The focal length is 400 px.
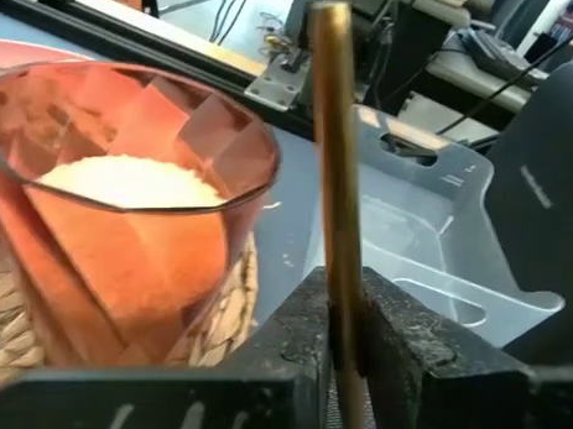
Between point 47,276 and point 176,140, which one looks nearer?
point 47,276

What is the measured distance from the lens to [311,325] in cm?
7.1

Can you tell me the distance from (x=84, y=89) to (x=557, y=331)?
0.27 m

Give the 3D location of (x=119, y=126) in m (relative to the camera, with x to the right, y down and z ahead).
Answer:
(-0.067, -0.035, 0.164)

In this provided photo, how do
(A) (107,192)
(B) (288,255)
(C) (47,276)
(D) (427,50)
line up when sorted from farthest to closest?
(D) (427,50) > (B) (288,255) > (A) (107,192) > (C) (47,276)

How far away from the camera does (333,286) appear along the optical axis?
0.08 metres

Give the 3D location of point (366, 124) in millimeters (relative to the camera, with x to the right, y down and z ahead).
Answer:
(73, -81, 358)

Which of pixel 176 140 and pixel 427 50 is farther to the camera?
pixel 427 50

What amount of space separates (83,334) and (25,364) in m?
0.06

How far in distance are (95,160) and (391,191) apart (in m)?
0.28

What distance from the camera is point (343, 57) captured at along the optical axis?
73 millimetres

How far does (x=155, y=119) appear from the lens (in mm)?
168

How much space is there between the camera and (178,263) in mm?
115

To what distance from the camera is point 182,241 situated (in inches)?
4.25

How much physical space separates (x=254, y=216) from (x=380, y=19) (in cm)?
33.8

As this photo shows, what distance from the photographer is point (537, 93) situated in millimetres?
329

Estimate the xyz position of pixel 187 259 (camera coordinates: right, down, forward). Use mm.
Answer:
(-28, 13, 116)

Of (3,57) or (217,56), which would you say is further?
(217,56)

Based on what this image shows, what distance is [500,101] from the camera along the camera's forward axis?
2.189 ft

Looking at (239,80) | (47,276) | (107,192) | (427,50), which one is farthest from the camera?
(427,50)

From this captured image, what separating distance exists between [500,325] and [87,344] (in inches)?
8.00

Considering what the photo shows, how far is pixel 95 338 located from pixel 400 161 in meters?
0.30

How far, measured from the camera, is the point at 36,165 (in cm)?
14.2
